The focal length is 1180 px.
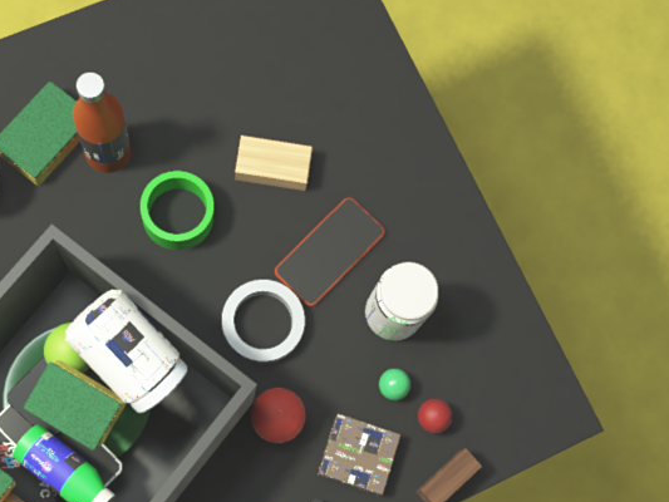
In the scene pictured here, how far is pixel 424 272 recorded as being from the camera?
141.9 cm

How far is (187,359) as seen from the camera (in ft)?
4.796

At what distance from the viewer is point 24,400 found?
4.599 feet

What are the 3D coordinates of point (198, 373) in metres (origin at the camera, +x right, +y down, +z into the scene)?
(-0.172, 0.155, 1.500)

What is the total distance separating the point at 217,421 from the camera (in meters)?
1.322

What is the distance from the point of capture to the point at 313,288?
153.6cm

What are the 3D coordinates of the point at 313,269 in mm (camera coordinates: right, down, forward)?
(-28, 24, 1542)

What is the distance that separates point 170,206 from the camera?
155.3 centimetres

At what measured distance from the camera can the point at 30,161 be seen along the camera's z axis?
1.511 metres

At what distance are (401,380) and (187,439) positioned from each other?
277mm

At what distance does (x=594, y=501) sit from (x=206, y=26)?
1.310 m

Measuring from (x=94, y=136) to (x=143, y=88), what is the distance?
7.49 inches

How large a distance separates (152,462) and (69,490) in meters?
0.146

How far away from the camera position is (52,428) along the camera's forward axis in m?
1.400

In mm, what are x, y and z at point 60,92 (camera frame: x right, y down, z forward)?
(-357, -207, 1538)

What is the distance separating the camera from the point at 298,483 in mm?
1481

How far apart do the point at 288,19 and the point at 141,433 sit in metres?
0.598
